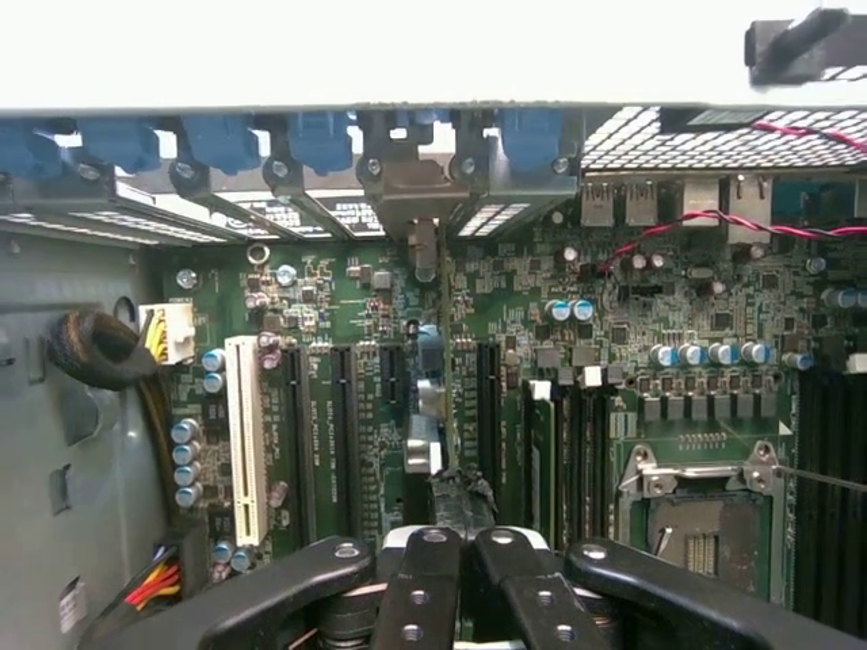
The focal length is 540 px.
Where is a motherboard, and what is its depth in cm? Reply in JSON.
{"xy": [588, 378], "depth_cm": 21.4}
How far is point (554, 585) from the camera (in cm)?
9.0
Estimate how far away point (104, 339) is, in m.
0.18
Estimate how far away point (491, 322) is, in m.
0.23
